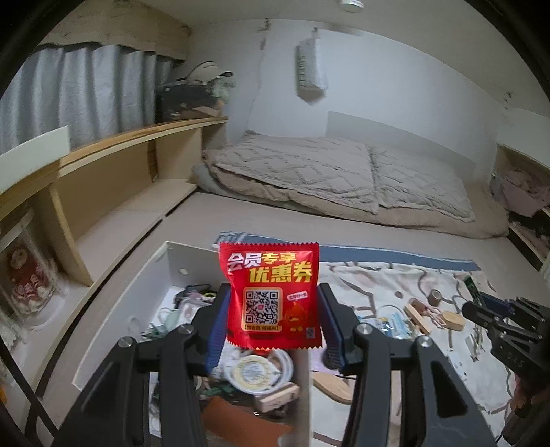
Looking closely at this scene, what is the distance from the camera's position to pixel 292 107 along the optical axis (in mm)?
985

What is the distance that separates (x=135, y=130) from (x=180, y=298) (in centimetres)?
45.4

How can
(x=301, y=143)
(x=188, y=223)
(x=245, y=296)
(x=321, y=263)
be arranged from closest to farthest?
(x=245, y=296) < (x=321, y=263) < (x=188, y=223) < (x=301, y=143)

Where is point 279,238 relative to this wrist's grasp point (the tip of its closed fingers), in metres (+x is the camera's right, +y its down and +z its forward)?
(0.020, -0.028, 0.518)

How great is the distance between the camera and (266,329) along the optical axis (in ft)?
0.36

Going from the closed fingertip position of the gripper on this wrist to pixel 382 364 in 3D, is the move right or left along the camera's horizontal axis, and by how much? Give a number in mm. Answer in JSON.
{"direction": "right", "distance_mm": 37}

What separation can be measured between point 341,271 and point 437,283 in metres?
0.31

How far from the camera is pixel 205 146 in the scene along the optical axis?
3.709 feet

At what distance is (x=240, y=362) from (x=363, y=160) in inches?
37.45

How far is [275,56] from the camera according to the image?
32.63 inches

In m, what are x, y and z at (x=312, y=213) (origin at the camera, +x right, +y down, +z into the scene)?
(0.159, -0.089, 0.826)

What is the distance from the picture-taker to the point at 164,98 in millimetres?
793

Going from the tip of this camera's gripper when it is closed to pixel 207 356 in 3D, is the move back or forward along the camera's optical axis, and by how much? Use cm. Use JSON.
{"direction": "back", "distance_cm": 6.4}

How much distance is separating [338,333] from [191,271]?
36.7 cm

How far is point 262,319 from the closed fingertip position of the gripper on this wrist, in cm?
2.3

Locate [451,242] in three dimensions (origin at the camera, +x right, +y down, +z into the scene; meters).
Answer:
(0.820, 0.030, 0.711)

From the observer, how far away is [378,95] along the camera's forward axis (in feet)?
2.85

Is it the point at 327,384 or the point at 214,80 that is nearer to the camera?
the point at 327,384

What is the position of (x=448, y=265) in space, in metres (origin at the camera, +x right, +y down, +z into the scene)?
(0.632, 0.106, 0.562)

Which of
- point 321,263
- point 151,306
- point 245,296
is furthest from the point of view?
point 321,263

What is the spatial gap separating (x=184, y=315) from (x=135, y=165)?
0.76m

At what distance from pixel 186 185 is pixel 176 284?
565 mm

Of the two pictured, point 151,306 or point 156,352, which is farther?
point 151,306

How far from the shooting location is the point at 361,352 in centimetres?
6.6

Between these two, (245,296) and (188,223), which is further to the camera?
(188,223)

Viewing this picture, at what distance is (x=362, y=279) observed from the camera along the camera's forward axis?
1.595ft

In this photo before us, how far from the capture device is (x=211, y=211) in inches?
28.81
